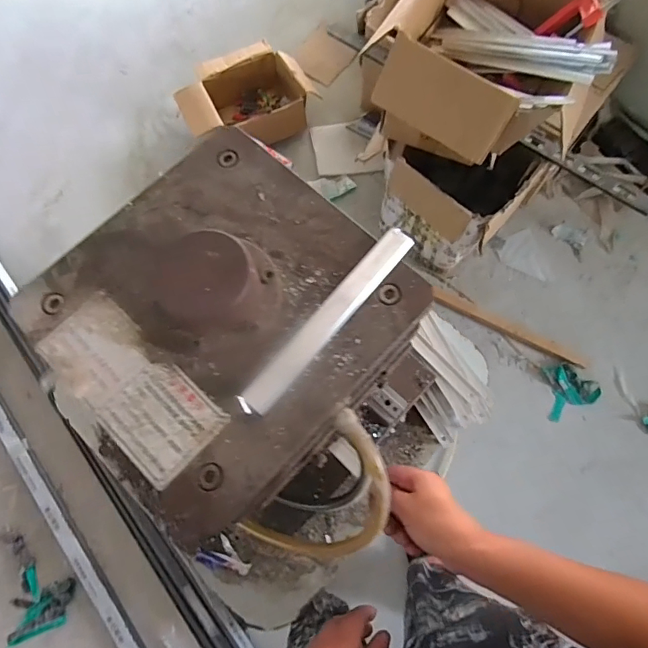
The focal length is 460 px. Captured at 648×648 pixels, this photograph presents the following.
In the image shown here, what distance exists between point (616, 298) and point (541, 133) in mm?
603

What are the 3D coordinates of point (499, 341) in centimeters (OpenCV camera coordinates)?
(57.4, 5.8, 151.3)

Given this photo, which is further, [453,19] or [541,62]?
[453,19]

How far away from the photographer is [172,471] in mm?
292

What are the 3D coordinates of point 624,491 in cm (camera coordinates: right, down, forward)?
(87.3, 48.6, 134.2)

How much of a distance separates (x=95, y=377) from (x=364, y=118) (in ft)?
5.423

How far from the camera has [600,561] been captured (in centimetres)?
130.0

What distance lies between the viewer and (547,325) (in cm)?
157.5

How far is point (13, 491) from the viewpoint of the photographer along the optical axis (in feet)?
4.477

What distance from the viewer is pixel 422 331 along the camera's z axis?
0.577 metres

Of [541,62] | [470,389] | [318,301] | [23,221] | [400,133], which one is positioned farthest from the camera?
[23,221]

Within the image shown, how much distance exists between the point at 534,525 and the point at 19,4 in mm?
2887

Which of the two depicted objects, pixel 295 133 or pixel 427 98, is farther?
pixel 295 133

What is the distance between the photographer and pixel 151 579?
1280mm

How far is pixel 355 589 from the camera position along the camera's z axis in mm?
1223

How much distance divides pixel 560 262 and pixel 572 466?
686 mm

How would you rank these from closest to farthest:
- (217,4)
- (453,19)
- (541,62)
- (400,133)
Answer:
(541,62)
(453,19)
(400,133)
(217,4)

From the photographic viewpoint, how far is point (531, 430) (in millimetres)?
1398

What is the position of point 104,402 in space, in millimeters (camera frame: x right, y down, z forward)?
(-146, 52, 307)

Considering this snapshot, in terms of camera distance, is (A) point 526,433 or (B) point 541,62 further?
(A) point 526,433

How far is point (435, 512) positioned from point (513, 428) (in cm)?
110.9

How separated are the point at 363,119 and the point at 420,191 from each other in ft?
1.843

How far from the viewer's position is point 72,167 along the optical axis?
1.686 m
